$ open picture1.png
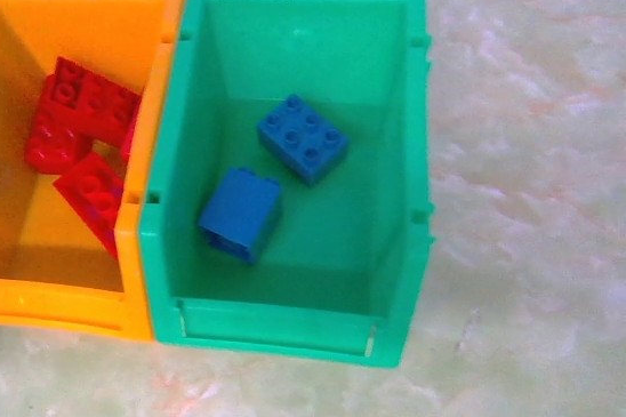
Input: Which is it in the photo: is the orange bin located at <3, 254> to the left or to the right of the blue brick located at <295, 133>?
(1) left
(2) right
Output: 1
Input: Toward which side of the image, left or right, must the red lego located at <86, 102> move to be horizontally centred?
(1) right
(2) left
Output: 1
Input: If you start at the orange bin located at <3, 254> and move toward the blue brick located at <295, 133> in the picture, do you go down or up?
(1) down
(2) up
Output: 2
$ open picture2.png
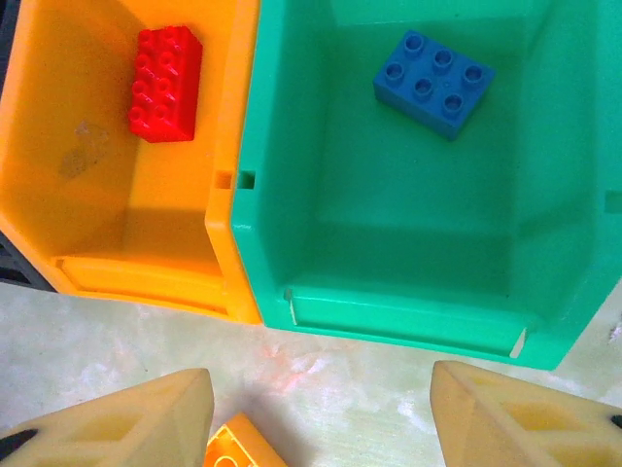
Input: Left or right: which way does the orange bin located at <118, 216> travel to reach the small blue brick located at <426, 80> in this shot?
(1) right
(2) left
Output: 1
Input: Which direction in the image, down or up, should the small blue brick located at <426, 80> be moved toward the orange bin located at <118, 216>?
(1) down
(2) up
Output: 1
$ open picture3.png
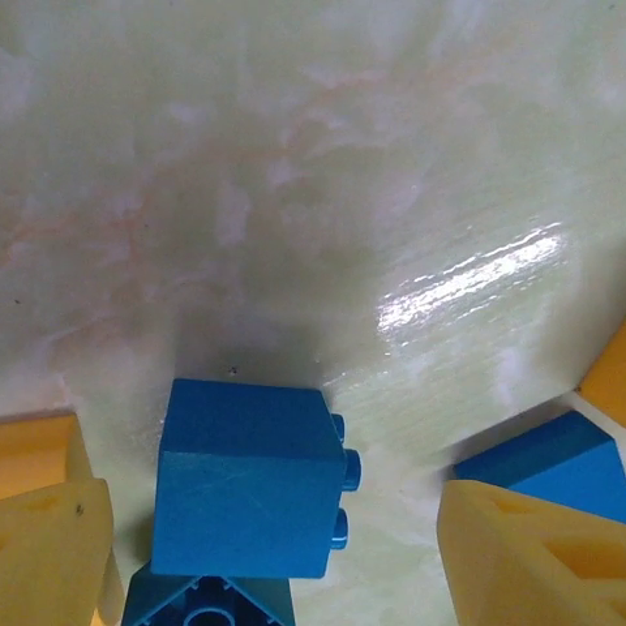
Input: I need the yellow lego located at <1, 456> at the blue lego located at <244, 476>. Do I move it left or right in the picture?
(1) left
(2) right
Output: 2
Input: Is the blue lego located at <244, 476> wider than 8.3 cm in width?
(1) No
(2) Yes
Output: 1
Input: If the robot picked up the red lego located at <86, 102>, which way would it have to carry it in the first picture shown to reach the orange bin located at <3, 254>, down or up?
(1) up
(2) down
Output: 2
